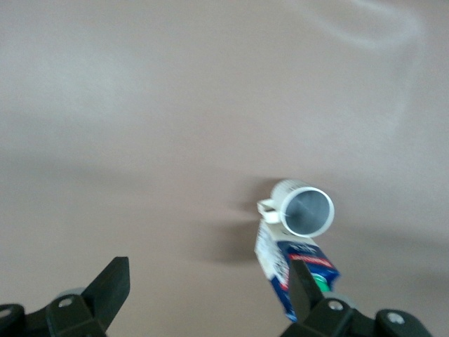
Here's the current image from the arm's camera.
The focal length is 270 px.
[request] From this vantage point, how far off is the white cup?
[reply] It's 52.5 cm away.
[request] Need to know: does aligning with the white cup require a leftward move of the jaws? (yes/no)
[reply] No.
